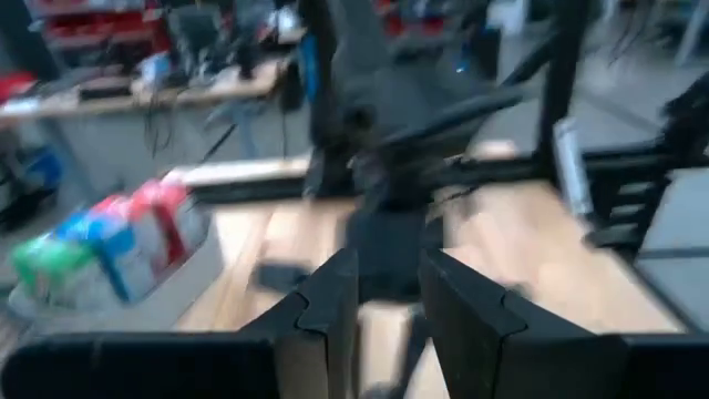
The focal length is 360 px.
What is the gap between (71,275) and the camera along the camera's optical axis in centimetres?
34.9

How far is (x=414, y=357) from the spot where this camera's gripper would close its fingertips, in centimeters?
13.8

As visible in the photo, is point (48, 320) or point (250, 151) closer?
point (48, 320)

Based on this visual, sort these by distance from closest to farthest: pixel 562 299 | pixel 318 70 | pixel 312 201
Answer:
pixel 562 299
pixel 318 70
pixel 312 201

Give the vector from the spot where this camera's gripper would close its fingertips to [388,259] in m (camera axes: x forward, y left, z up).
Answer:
(0.110, -0.009, -0.016)

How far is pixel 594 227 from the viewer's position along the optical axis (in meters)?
0.512

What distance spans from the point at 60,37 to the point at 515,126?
504.6 centimetres

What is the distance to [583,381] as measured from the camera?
0.130ft

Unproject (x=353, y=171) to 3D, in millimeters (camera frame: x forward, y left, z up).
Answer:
(638, 6, 57)

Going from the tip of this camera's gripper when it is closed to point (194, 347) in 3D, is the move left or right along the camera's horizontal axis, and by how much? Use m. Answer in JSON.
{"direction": "left", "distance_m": 0.026}

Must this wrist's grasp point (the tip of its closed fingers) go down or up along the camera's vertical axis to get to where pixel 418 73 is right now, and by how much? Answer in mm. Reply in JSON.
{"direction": "up", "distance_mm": 94}

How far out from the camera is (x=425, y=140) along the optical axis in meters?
0.203

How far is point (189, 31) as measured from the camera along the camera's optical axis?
323.5 centimetres

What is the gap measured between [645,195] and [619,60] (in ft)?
15.271

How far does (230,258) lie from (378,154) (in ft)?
1.214

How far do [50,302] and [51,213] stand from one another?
285.2 cm

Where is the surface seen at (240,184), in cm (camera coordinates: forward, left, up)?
(70.0, 22.7, 3.6)

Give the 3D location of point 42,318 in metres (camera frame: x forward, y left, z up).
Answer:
(0.346, 0.307, -0.112)

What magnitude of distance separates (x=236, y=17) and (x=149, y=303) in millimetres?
4538

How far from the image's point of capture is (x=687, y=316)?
1.223ft

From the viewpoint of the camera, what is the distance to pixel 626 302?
0.395 m

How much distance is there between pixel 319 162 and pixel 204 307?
306 millimetres

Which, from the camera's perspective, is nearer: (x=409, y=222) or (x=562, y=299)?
(x=409, y=222)

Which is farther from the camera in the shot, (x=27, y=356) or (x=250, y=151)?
(x=250, y=151)

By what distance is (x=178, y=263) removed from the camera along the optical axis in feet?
1.540

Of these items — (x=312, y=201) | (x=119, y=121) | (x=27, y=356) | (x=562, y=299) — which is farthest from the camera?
(x=119, y=121)

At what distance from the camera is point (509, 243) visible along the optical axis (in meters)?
0.499
